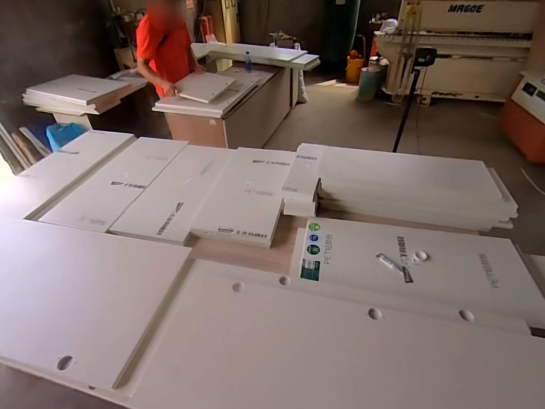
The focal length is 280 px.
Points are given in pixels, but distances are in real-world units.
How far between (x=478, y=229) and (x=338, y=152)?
70.3cm

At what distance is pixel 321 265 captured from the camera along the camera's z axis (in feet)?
3.302

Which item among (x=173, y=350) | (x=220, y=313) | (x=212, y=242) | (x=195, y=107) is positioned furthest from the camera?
(x=195, y=107)

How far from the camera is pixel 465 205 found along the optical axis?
122.9 cm

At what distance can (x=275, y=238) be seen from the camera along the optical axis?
1170mm

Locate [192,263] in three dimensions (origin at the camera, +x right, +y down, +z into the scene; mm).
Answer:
(-274, 202, 943)

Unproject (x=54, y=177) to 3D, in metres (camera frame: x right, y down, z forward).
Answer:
(-1.223, -0.149, 1.550)

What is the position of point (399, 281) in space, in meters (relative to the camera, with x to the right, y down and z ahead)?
(0.443, 0.269, 0.961)

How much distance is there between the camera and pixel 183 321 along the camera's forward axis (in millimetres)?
792

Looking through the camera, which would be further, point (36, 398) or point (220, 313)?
point (36, 398)

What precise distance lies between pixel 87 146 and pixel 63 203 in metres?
0.532

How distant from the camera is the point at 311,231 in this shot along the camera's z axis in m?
1.142

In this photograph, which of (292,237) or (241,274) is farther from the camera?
(292,237)

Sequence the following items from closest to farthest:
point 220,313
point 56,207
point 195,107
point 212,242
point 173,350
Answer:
point 173,350 → point 220,313 → point 212,242 → point 56,207 → point 195,107

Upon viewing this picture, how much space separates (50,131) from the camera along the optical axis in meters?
2.234

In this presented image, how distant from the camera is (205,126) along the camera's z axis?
2.210 m

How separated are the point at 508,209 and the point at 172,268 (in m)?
1.385

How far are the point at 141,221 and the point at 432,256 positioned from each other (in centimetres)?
123.0

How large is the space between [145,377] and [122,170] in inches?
47.70

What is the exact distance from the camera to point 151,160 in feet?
5.370

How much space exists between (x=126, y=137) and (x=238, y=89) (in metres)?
1.006

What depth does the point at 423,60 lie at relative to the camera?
88.25 inches

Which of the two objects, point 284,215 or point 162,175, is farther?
point 162,175
